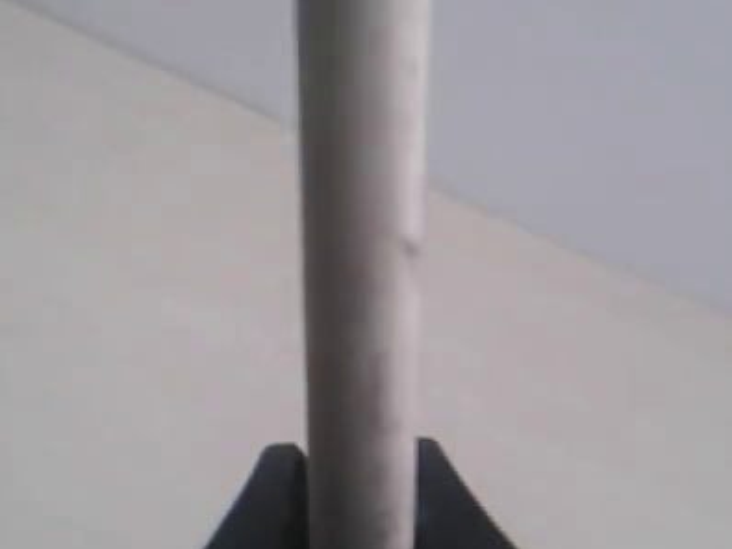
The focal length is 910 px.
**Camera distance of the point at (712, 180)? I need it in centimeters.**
49.2 cm

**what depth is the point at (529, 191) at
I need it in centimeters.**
50.8 cm

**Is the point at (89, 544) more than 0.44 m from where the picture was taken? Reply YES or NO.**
NO

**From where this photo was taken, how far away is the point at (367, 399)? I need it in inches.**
3.2 in

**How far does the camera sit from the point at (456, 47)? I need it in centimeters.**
45.3 cm

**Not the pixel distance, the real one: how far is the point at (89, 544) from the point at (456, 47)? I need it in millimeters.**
291 mm

